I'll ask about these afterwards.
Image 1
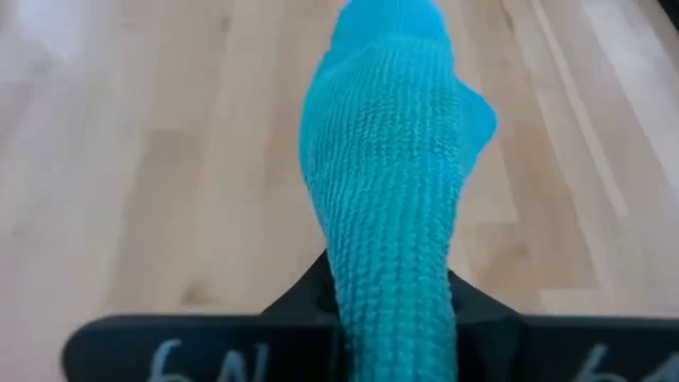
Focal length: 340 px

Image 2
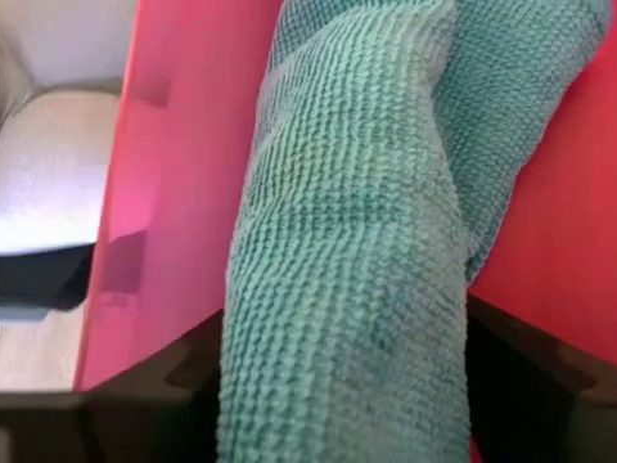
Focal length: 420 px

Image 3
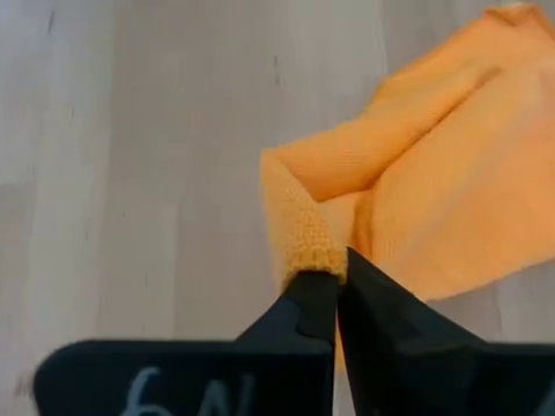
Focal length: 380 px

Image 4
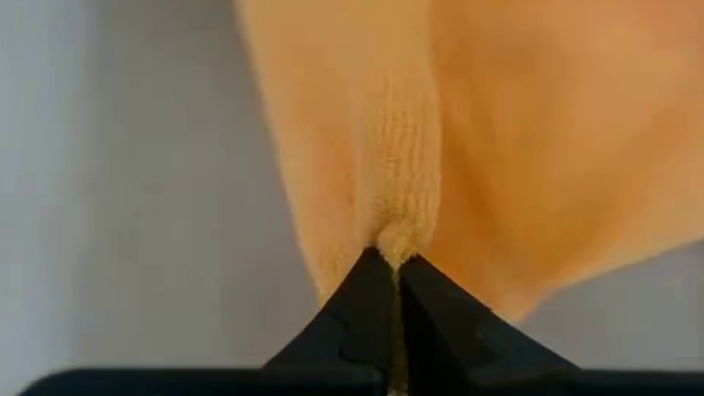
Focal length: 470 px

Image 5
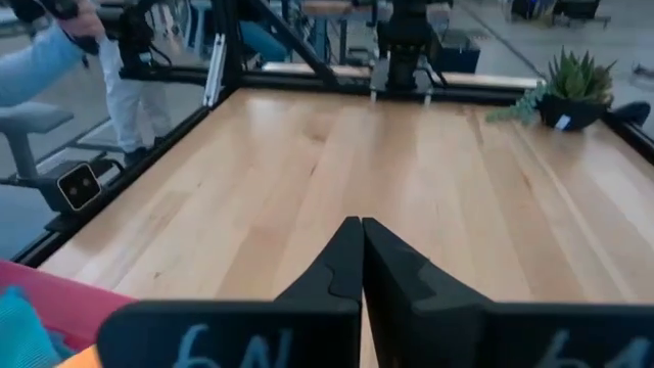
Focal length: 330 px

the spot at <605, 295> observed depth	29 centimetres
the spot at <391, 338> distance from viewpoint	7 centimetres
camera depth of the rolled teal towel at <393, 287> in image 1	7 centimetres
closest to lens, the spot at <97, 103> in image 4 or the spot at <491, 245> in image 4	The spot at <491, 245> in image 4
